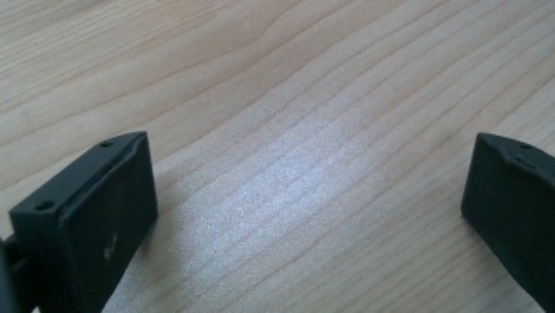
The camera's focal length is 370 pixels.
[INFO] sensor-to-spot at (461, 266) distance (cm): 9.4
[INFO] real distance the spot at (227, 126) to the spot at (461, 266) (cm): 7.7
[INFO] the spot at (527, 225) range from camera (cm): 6.9
